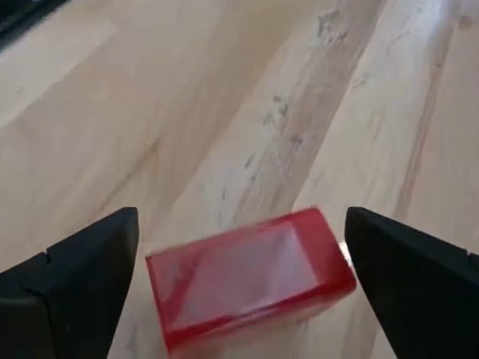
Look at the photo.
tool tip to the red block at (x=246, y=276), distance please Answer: That's about 0.7 inches.
